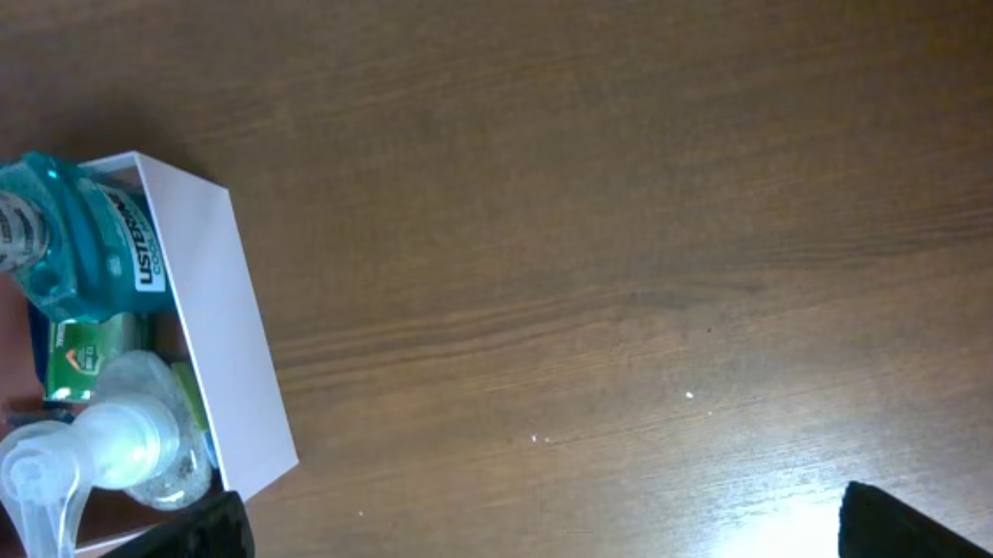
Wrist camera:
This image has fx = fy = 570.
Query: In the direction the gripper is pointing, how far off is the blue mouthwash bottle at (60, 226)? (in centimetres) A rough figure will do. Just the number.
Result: 17
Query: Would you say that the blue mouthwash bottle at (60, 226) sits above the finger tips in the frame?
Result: yes
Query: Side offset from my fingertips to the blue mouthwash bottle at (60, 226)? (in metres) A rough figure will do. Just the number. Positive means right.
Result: -0.20
